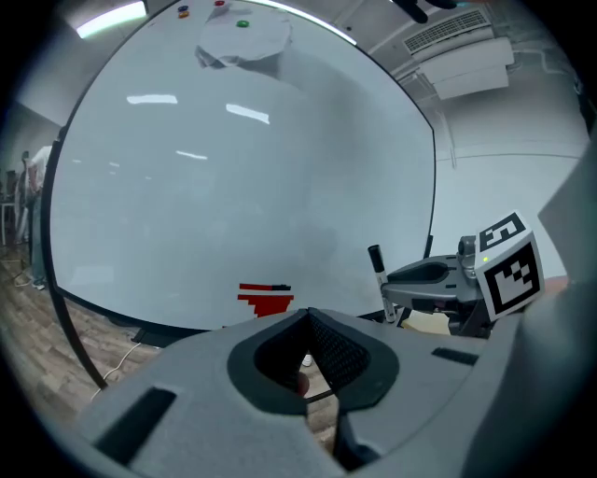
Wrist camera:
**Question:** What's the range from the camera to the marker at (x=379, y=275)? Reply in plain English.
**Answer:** Along the camera's viewing axis, the marker at (x=379, y=275) is 18.9cm out.

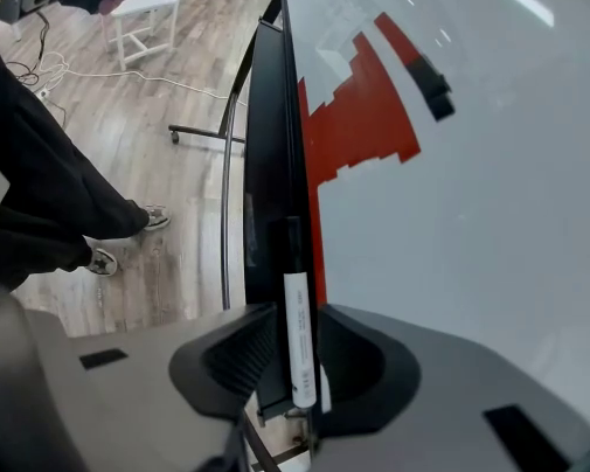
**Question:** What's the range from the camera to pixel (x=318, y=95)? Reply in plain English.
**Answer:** Along the camera's viewing axis, pixel (x=318, y=95) is 12.3cm out.

